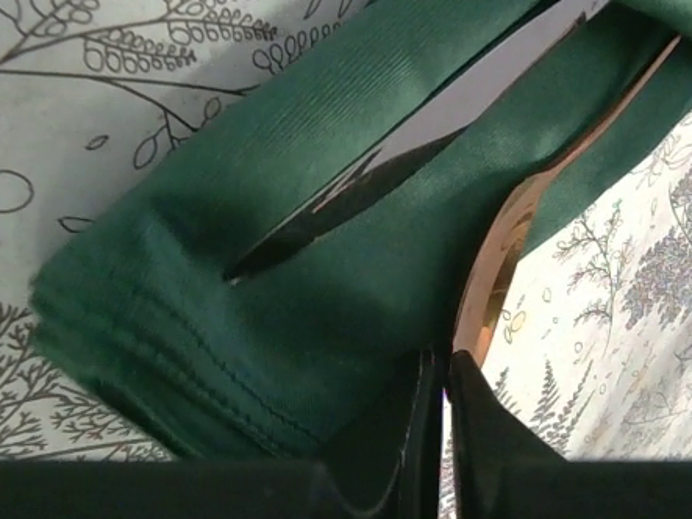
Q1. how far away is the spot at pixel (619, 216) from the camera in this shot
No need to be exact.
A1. Approx. 0.21 m

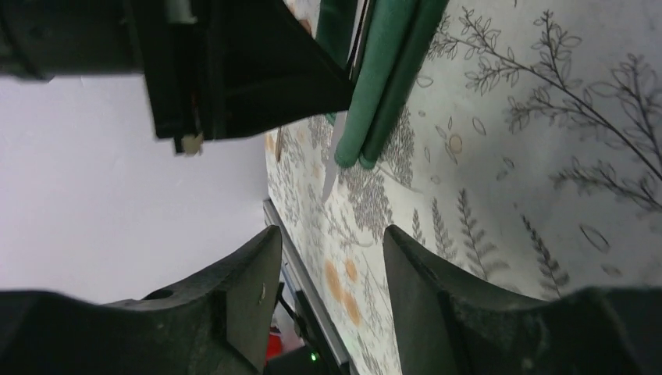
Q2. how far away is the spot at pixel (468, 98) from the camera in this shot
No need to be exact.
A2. Approx. 0.13 m

